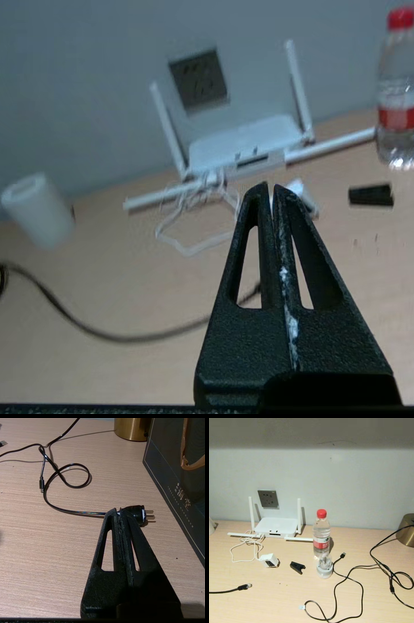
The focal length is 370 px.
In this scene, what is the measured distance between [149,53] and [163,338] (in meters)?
0.504

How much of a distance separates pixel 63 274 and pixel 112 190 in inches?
9.35

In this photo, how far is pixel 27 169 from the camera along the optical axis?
810mm

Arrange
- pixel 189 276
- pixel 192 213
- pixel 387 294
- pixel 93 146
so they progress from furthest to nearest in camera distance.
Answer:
pixel 93 146 → pixel 192 213 → pixel 189 276 → pixel 387 294

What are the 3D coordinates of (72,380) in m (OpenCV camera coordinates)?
(-0.159, 0.206, 0.452)

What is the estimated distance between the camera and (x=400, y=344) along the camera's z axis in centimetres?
35.4

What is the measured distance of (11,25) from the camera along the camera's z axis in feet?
2.167

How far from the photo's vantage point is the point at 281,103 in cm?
76.1

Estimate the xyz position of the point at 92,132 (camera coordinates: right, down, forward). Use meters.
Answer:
(-0.230, -0.149, 0.775)

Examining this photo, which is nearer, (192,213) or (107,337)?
(107,337)

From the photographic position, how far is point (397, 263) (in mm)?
430

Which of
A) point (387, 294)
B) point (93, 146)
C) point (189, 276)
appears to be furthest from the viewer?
point (93, 146)

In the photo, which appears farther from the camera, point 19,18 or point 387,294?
point 19,18

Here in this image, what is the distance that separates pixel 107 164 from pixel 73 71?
19.3cm

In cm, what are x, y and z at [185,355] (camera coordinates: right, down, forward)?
(-2.4, 17.0, 42.9)

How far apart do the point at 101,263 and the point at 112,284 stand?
0.209ft

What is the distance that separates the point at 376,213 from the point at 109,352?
39.7 centimetres

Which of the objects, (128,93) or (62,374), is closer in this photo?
(62,374)

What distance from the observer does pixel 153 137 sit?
787 millimetres

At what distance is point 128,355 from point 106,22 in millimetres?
548

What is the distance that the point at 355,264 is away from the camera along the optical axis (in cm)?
44.9

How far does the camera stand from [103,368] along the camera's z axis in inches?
17.75

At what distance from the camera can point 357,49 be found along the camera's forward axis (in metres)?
0.708
